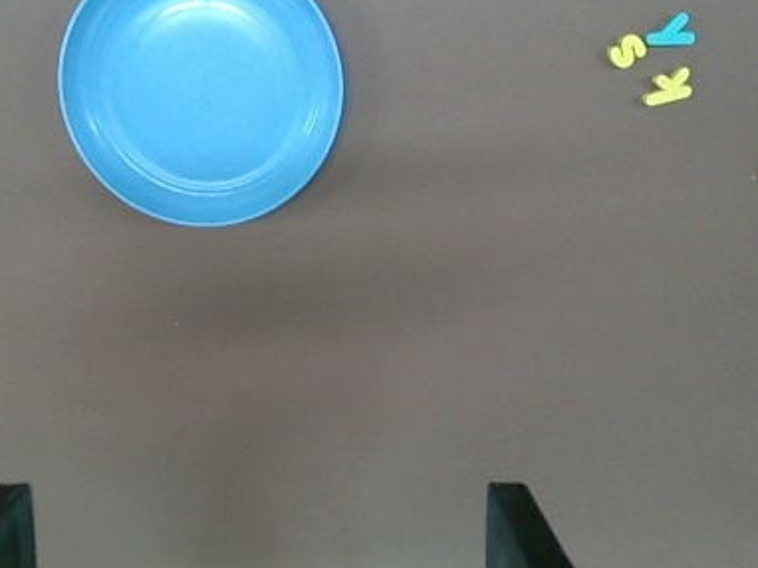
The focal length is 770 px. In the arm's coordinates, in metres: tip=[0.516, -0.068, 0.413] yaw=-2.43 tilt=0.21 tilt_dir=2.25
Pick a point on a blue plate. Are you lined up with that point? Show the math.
Blue plate: pixel (201, 86)
Going straight down, the gripper lands at: (299, 126)
Error right in the image ≈ -0.070 m
Error up in the image ≈ 0.030 m
Image right, in the arm's axes = (cos(yaw), sin(yaw)) = (cos(-2.43), sin(-2.43)) = (-0.757, -0.653)
Image up, in the arm's axes = (-sin(yaw), cos(yaw)) = (0.653, -0.757)
Move = error right × image right + error up × image up = -0.070 × (-0.757, -0.653) + 0.030 × (0.653, -0.757) = (0.073, 0.023) m
Goal = tip + move = (0.516, -0.068) + (0.073, 0.023) = (0.589, -0.045) m
Length of the move = √(0.073² + 0.023²) = 0.077 m
Lined up (within 0.02 m)? 0.077 ≥ 0.02, so no
